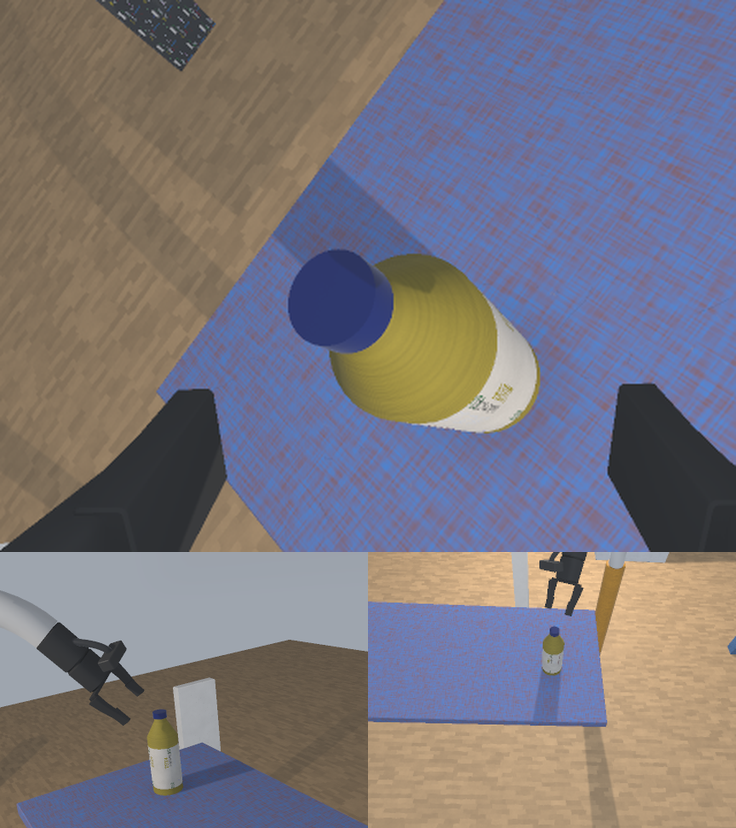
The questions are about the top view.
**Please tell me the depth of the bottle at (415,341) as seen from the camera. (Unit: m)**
0.173 m

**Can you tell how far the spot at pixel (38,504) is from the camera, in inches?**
71.1 in

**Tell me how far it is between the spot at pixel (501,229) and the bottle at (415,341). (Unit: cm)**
18.6 cm

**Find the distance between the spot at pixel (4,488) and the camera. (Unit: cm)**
190.4 cm

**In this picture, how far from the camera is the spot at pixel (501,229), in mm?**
337 mm

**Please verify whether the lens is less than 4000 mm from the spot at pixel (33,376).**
yes

